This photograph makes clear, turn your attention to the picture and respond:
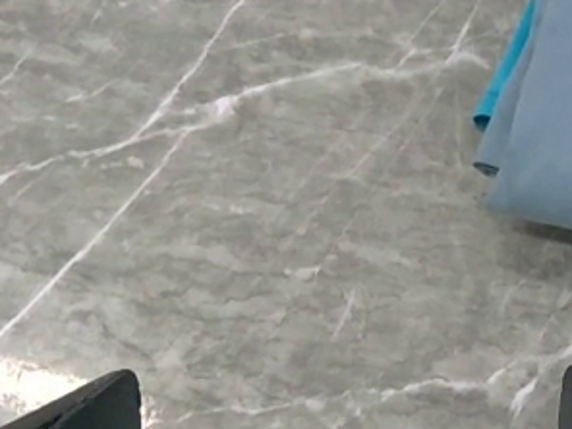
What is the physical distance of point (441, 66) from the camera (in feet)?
1.422

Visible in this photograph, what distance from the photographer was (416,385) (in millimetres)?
355

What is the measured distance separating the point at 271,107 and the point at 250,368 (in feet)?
0.472

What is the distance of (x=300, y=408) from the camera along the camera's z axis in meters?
0.351

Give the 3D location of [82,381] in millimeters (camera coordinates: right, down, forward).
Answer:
(-94, 78, 357)

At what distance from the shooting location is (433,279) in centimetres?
37.9

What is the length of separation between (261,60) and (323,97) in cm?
4.1

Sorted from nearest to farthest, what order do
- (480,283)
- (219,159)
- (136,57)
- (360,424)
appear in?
(360,424), (480,283), (219,159), (136,57)

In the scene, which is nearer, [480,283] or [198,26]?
[480,283]

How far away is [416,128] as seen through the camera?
1.364ft

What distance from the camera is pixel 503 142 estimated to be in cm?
34.2

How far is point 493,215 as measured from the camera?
0.394 metres

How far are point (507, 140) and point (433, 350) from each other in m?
0.106

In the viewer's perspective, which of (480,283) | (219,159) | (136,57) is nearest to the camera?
(480,283)

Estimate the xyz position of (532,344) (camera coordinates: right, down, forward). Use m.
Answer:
(0.122, 0.064, 0.363)

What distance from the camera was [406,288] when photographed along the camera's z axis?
37.6 centimetres

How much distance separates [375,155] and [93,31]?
169mm

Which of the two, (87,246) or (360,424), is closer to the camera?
(360,424)

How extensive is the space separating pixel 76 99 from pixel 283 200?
4.82 inches

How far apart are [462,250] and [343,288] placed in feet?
0.216

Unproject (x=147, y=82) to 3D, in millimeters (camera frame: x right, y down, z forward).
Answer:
(-73, -70, 427)

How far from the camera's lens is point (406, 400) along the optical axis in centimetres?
35.2
